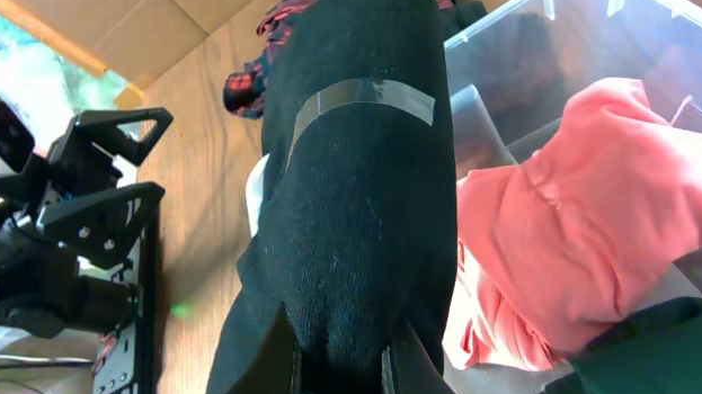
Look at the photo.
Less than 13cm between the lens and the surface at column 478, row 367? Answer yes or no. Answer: No
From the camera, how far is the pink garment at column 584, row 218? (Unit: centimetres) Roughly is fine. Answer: 23cm
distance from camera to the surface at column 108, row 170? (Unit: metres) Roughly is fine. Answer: 0.34m
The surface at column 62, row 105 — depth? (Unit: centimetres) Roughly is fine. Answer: 79cm
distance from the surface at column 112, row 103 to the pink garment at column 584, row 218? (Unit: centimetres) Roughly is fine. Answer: 96cm
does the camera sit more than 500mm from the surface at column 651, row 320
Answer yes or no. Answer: No
